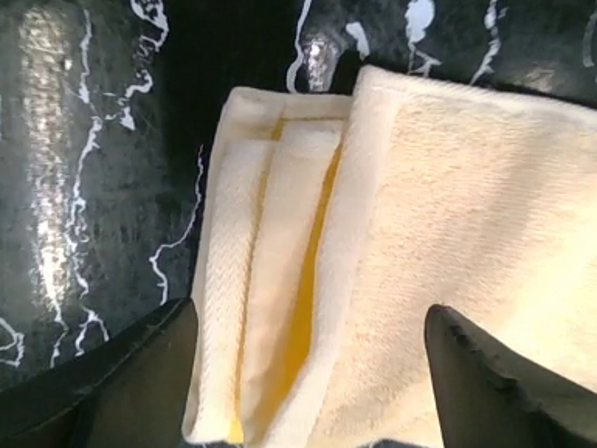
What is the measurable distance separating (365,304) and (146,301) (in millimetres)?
74

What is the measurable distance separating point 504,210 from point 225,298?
0.303 ft

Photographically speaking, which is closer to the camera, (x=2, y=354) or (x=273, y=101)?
(x=273, y=101)

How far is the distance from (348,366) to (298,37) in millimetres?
104

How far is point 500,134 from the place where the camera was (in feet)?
0.613

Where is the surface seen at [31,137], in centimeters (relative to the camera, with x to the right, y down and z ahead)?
(-7.8, -2.5, 18.0)

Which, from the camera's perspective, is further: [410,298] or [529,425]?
[410,298]

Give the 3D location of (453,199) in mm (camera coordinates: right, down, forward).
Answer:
(49, -8, 190)

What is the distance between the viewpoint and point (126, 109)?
18.1 centimetres

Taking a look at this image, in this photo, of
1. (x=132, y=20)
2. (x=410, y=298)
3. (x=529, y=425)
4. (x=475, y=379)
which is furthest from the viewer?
(x=410, y=298)

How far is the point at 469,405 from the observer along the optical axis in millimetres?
110

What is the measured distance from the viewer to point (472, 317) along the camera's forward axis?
0.205m

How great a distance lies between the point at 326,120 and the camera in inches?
7.13

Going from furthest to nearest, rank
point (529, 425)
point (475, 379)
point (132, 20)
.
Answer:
1. point (132, 20)
2. point (475, 379)
3. point (529, 425)

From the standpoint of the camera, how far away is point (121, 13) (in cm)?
17.1

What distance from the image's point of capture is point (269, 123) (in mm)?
179

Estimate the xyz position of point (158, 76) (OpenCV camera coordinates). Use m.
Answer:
(-0.041, -0.043, 0.179)

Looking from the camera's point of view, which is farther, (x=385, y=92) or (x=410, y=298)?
(x=410, y=298)

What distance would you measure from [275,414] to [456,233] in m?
0.082

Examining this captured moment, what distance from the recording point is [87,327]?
0.207m

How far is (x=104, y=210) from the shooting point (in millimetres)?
192

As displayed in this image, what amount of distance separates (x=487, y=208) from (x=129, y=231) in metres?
0.115

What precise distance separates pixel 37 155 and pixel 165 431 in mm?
102
